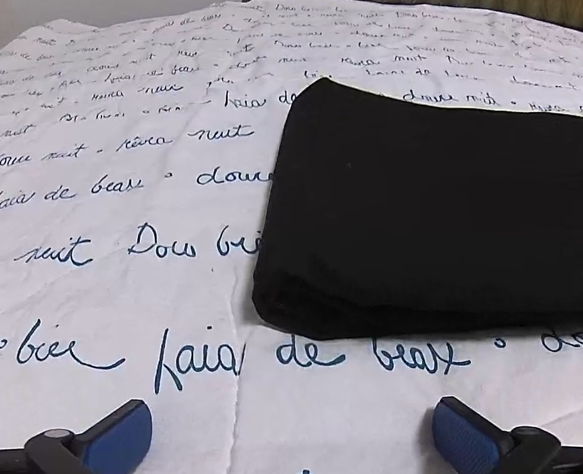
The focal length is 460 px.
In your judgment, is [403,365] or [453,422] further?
[403,365]

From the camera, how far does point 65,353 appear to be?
0.167 m

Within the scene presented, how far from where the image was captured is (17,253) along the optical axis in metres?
0.225

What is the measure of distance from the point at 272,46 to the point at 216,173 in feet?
1.063

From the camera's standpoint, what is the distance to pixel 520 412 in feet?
0.456

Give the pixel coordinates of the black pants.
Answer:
(476, 216)

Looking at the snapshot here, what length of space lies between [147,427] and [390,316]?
96mm

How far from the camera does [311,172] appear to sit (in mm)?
254

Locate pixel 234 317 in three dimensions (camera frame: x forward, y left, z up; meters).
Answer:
(0.182, 0.023, -0.032)

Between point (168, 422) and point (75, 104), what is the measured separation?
1.248 ft

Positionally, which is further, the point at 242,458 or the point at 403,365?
the point at 403,365

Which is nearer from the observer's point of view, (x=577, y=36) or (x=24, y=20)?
(x=577, y=36)

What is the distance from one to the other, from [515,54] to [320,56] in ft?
0.903

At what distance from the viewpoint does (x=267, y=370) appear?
16.0 cm

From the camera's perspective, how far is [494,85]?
1.378 ft

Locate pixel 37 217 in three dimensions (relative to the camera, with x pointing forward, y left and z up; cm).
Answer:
(25.3, 15.4, 1.6)

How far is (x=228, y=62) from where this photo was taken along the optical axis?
0.489 metres

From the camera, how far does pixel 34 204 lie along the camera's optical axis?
26.7 cm
